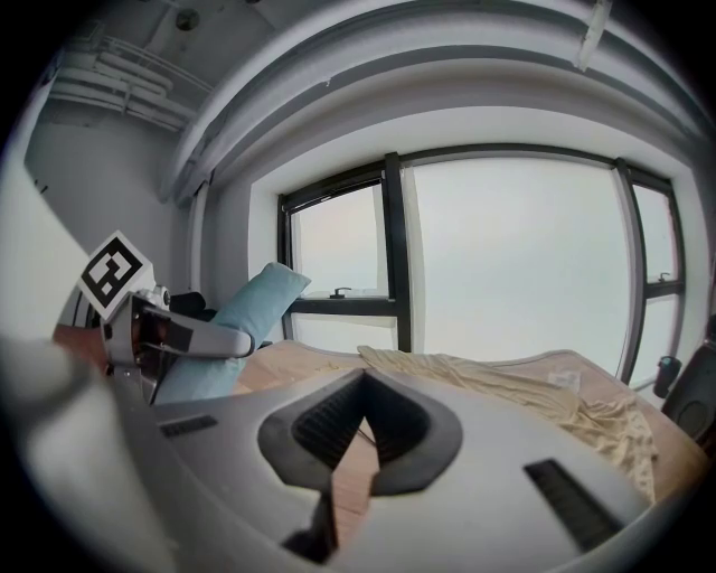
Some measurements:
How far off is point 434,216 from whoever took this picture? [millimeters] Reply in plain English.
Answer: The camera is separated from point 434,216 by 881 mm.
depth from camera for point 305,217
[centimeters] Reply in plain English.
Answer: The distance from the camera to point 305,217 is 123 cm.
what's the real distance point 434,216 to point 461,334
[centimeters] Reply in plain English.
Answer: In the real scene, point 434,216 and point 461,334 are separated by 68 cm, point to point.
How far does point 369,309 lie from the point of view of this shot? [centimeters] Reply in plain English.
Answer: From the viewpoint of this photo, point 369,309 is 99 cm away.
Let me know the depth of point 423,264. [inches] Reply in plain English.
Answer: Point 423,264 appears at a camera distance of 36 in.
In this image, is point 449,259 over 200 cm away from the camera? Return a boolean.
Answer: false
